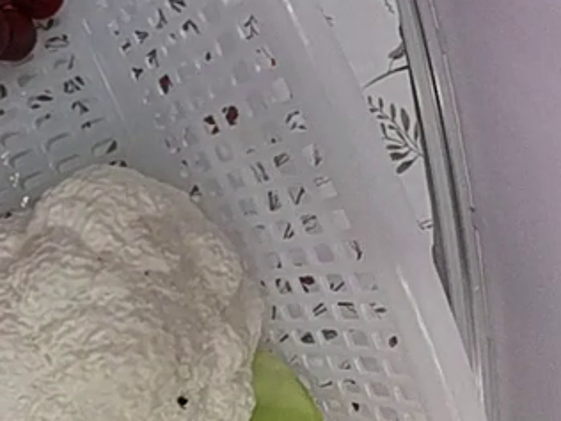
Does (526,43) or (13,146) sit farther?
(526,43)

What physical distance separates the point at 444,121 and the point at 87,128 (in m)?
0.19

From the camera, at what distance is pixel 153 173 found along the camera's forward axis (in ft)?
0.77

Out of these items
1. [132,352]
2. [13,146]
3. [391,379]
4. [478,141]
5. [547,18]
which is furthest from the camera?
[478,141]

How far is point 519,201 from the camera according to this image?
311 mm

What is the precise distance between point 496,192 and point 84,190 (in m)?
0.23

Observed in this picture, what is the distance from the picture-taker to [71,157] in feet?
0.75

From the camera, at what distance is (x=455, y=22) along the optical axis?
0.32 meters

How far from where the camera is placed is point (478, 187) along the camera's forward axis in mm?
322

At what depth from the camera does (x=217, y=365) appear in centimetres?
18.0

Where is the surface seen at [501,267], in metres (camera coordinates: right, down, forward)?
(0.123, 0.032, 0.322)

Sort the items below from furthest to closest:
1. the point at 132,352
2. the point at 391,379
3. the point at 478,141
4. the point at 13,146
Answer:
the point at 478,141, the point at 13,146, the point at 391,379, the point at 132,352

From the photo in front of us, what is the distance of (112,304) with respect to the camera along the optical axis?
164 mm

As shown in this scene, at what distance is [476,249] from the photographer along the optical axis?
0.32 meters

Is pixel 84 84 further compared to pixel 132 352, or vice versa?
pixel 84 84

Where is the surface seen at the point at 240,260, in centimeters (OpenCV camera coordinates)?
(-1.3, 1.6, 19.6)

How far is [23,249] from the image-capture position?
17.1cm

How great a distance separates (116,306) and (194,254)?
3.1 centimetres

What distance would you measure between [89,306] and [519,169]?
237 mm

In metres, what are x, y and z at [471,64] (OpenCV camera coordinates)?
(0.108, -0.079, 0.321)

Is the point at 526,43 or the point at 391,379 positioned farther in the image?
the point at 526,43

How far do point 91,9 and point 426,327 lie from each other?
16.8 cm

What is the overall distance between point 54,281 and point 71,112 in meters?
0.09
